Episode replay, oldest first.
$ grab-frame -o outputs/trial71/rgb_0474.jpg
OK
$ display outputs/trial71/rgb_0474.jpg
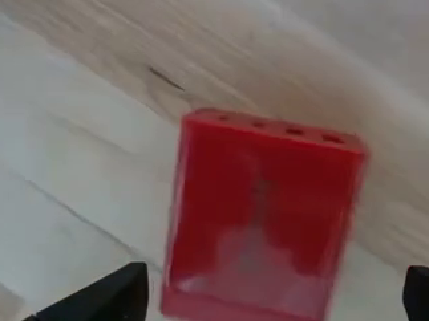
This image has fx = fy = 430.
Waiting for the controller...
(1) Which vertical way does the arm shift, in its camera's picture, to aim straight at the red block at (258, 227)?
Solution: up
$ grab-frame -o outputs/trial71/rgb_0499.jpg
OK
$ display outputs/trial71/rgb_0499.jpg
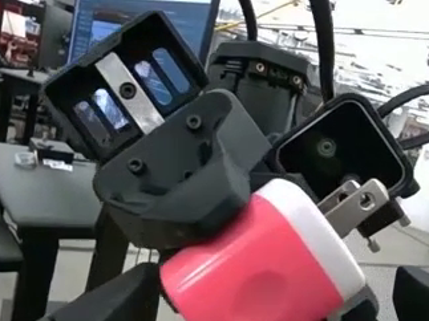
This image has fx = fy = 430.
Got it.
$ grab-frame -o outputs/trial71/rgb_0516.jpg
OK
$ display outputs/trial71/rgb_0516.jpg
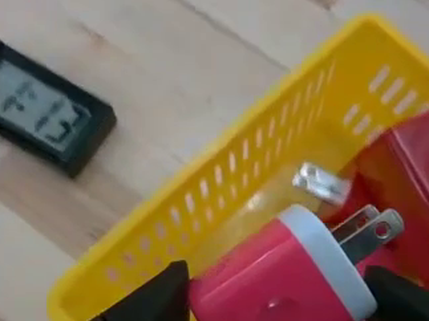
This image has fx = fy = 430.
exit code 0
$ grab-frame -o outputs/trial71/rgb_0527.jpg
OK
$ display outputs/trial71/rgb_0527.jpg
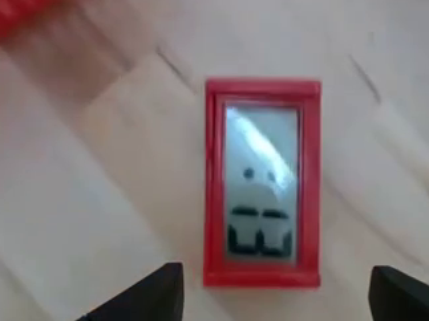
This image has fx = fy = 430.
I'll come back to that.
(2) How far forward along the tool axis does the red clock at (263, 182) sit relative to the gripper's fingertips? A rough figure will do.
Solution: 3 cm
